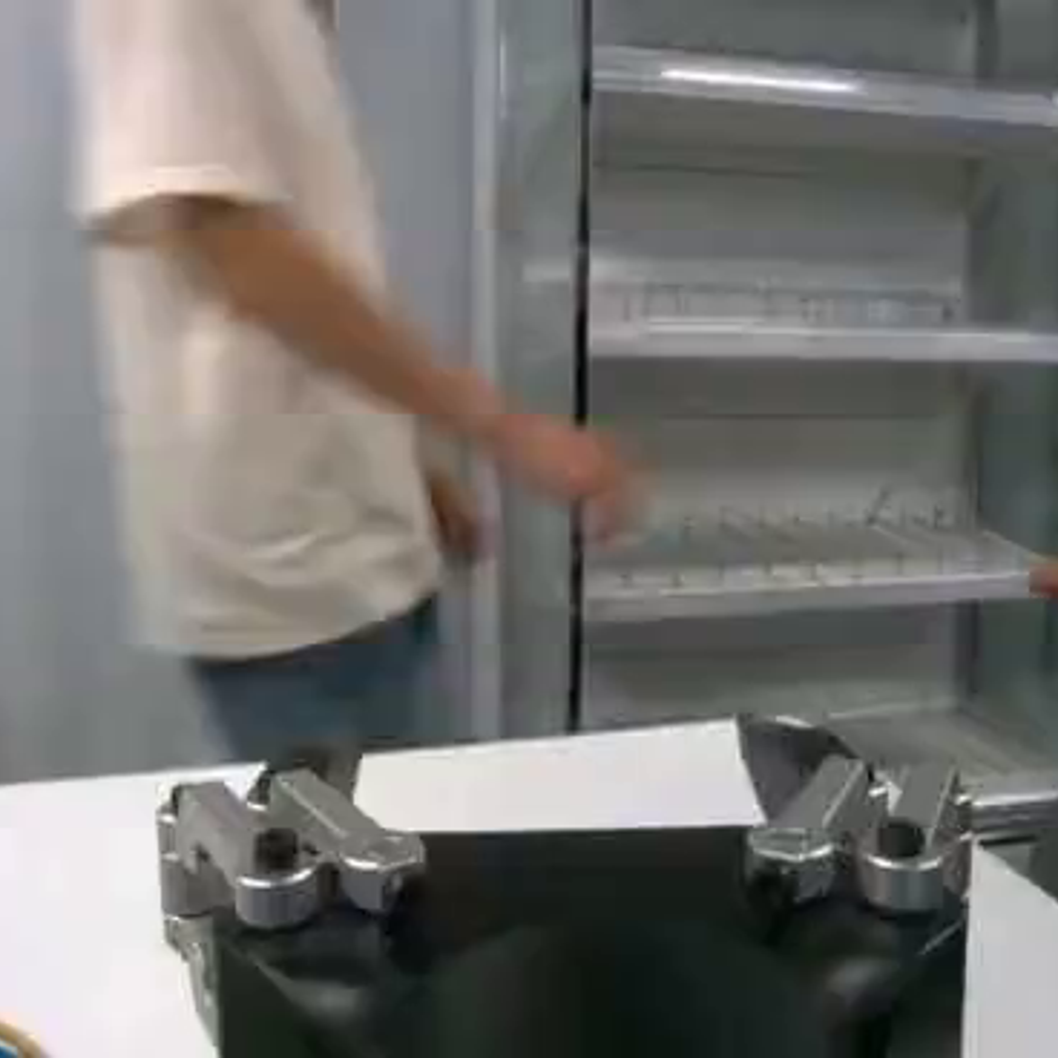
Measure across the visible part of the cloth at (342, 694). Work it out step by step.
Actual span ≈ 22.4 cm
Opposite edges: (210, 729), (438, 670)
Apparent span = sqrt((438 - 210)^2 + (729 - 670)^2) = 236 px
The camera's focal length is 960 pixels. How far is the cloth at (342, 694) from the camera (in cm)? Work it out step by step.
Distance = focal length * actual span / apparent span = 960 * 22.4 / 236 = 91.1 cm
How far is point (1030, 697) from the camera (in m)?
1.84
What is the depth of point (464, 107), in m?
1.81
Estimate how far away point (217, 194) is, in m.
0.69
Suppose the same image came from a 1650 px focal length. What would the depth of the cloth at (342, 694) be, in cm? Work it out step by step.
Distance = focal length * actual span / apparent span = 1650 * 22.4 / 236 = 156.6 cm
